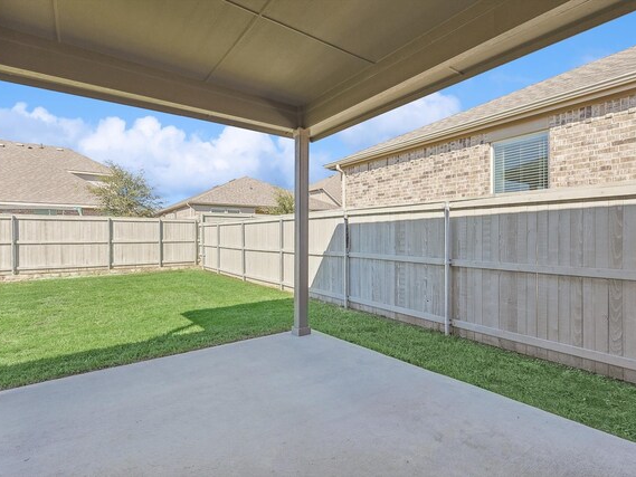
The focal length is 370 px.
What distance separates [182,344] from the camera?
4635 mm

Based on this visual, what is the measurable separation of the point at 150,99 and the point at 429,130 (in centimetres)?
637

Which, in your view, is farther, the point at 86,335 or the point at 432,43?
the point at 86,335

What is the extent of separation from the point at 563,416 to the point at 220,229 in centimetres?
1075

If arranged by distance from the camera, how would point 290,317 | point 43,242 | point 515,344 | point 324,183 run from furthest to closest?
point 324,183 > point 43,242 > point 290,317 > point 515,344

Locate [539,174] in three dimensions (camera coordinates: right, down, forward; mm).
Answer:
(3825, -1100, 6267)

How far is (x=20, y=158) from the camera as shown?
1722cm

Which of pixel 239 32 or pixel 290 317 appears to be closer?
pixel 239 32

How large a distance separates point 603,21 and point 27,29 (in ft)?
13.2

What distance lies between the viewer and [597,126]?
5409mm

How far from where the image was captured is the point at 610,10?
2.15 m

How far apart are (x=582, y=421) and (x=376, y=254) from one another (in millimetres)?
3902

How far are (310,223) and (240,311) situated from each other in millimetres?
2409

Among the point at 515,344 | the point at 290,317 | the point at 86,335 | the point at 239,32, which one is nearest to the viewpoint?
the point at 239,32

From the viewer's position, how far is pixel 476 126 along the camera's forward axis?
6.90 m

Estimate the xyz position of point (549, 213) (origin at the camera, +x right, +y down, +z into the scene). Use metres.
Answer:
(2.55, -0.27, 3.99)

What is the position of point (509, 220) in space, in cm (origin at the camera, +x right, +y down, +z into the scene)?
(231, -22, 439)

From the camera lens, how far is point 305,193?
15.9 ft

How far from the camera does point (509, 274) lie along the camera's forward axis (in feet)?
14.4

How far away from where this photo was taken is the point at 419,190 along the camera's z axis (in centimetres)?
821

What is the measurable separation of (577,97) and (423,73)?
13.4ft

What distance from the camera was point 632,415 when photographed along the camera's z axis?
278 centimetres

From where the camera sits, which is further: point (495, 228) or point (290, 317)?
point (290, 317)
